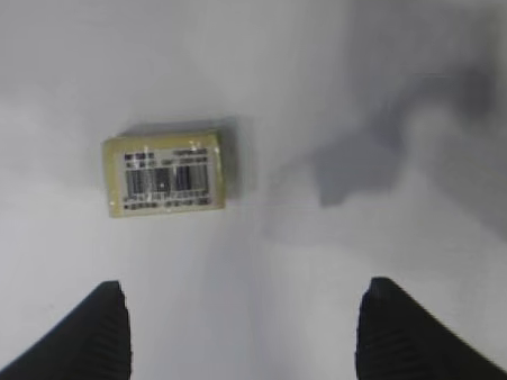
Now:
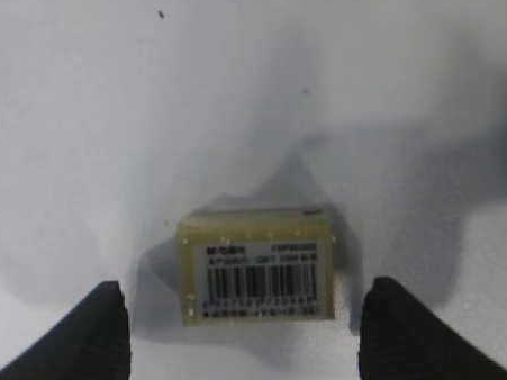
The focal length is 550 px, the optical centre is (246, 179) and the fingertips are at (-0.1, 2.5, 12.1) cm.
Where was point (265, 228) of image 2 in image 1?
[168, 142]
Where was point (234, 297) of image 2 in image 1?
[147, 192]
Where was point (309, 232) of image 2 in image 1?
[201, 141]
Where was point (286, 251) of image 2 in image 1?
[184, 155]
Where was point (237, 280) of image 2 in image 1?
[148, 179]
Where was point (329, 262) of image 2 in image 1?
[218, 163]
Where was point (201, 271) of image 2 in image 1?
[121, 173]
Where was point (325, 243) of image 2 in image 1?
[213, 148]
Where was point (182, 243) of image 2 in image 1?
[106, 155]
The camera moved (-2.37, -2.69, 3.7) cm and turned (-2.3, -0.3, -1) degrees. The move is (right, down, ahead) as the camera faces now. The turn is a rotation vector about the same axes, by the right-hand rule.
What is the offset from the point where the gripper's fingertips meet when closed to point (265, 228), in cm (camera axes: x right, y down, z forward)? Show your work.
Match in image 1: (168, 142)
Lens distortion: small
Corrected for the turn = (168, 142) rotated by (2.3, 0.3, 1) degrees = (172, 118)
Shift in y = 118 - 228 = -110 px
Pixels from centre = 118 - 179 = -61 px
Depth = (focal length × move down - pixels from centre × move ahead) / shift = (550 × (-2.69) - (-61) × 3.7) / (-110) = (-1479.5 - (-225.7)) / (-110) = -1253.8 / (-110) = 11.4 cm
Right of the camera = (x - centre x) × depth / focal length = (265 - 246) × 11.4 / 550 = 0.4 cm
Down from the camera = (y - centre y) × depth / focal length = (228 - 179) × 11.4 / 550 = 1.0 cm
Offset = (right, down, depth) - fingertips = (0.4, 1.0, 11.4) - (-0.1, 2.5, 12.1) = (0.5, -1.5, -0.7) cm
Would the fingertips close on that exact spot? maybe
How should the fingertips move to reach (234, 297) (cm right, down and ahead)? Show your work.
Match in image 1: (147, 192)
Lens distortion: small
Corrected for the turn = (147, 192) rotated by (2.3, 0.3, 1) degrees = (150, 168)
Shift in y = 168 - 297 = -129 px
Pixels from centre = 168 - 179 = -11 px
Depth = (focal length × move down - pixels from centre × move ahead) / shift = (550 × (-2.69) - (-11) × 3.7) / (-129) = (-1479.5 - (-40.7)) / (-129) = -1438.8 / (-129) = 11.2 cm
Right of the camera = (x - centre x) × depth / focal length = (234 - 246) × 11.2 / 550 = -0.2 cm
Down from the camera = (y - centre y) × depth / focal length = (297 - 179) × 11.2 / 550 = 2.4 cm
Offset = (right, down, depth) - fingertips = (-0.2, 2.4, 11.2) - (-0.1, 2.5, 12.1) = (-0.1, -0.1, -0.9) cm
Would the fingertips close on that exact spot? yes
